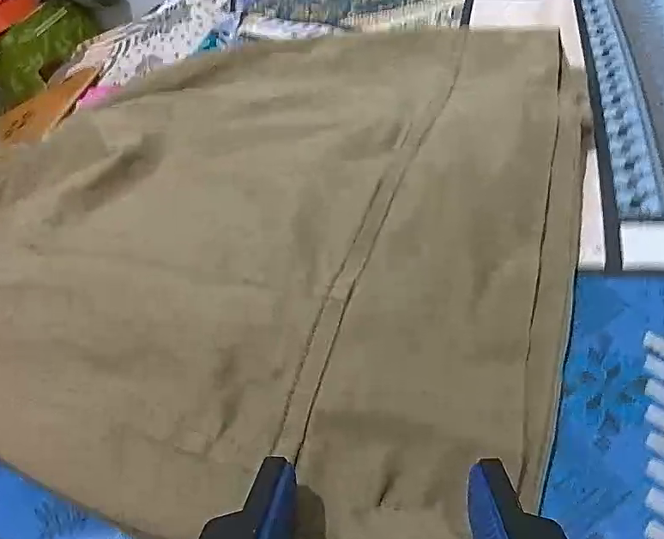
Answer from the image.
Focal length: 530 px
the green bag at (17, 44) further from lens than the pants at (223, 293) Yes
How far does the surface at (269, 57) lie from the point of view of this shot? Use cm. No need to be exact. Just the number. 31
For this photo, is the surface at (310, 157) or the surface at (544, 500) closer to the camera? surface at (544, 500)
Which of the surface at (528, 2) and the surface at (99, 8) is at the front, depth-wise? surface at (528, 2)
How far away from the viewer does the surface at (347, 0) sit? Use cm. No need to be exact. Just the number. 41
